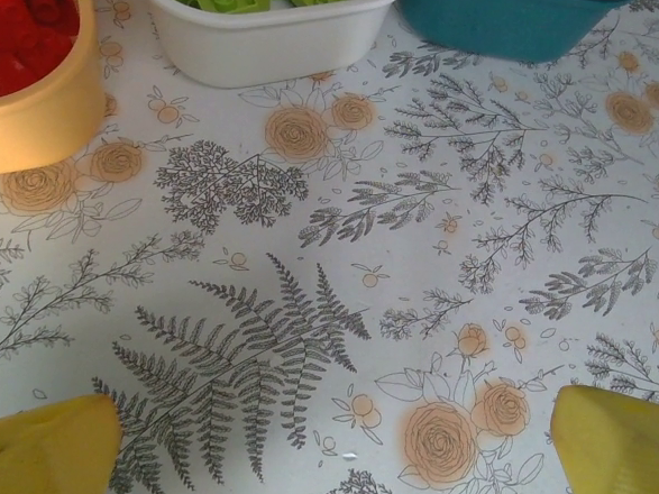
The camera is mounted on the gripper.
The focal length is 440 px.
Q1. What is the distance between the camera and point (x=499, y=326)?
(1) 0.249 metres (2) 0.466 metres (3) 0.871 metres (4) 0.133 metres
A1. (1) 0.249 metres

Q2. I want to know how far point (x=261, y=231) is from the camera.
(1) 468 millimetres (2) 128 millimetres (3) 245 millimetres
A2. (3) 245 millimetres

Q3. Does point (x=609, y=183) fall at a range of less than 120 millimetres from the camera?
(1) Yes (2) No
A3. (2) No

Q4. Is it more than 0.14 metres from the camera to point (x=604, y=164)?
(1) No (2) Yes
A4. (2) Yes

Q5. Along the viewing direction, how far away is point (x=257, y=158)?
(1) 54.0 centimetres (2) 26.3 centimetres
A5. (2) 26.3 centimetres

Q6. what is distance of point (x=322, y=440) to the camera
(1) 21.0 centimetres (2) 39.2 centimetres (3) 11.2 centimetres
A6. (1) 21.0 centimetres

